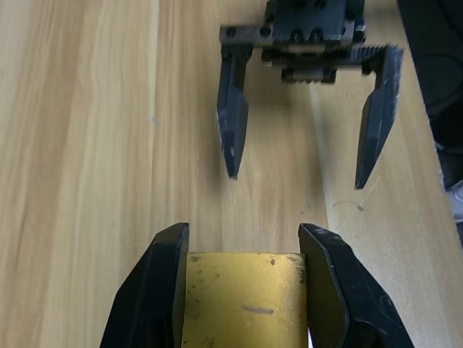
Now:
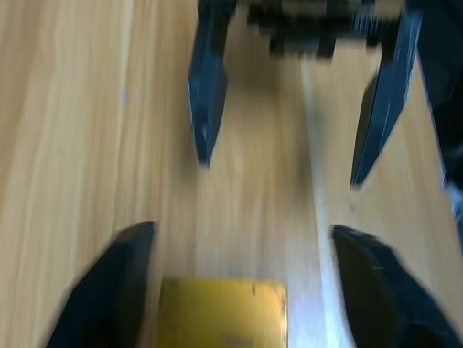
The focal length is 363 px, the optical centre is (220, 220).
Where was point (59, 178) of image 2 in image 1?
[101, 192]
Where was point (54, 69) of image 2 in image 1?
[92, 98]
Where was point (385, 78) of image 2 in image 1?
[376, 100]
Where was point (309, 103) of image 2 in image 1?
[318, 116]
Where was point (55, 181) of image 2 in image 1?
[98, 196]
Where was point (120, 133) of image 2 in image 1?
[152, 151]
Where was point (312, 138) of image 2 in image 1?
[321, 148]
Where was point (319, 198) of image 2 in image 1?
[330, 200]
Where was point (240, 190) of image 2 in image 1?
[259, 196]
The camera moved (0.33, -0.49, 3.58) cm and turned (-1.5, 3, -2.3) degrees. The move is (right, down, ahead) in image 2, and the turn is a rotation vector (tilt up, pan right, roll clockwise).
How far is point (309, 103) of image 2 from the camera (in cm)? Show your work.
In image 1: (318, 116)
Lens distortion: small
With the camera's turn undone = (318, 116) rotated by (1.5, -3, 2.3) degrees = (303, 111)
Parallax in y = 111 − 103 = 8 px, too small to triangulate
Estimated depth ≈ 27.3 cm
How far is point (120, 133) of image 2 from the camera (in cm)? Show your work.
In image 1: (152, 151)
Lens distortion: small
With the camera's turn undone = (152, 151) rotated by (1.5, -3, 2.3) degrees = (135, 137)
Parallax in x = 135 − 120 = 15 px
Pixels from centre = 135 − 220 = -85 px
Depth = (focal length × move right − pixels from centre × move ahead) ÷ parallax = (363 × 0.33 − (-85) × 3.58) ÷ 15 = (119.79 − (-304.3)) ÷ 15 = 424.09 ÷ 15 = 28.3 cm
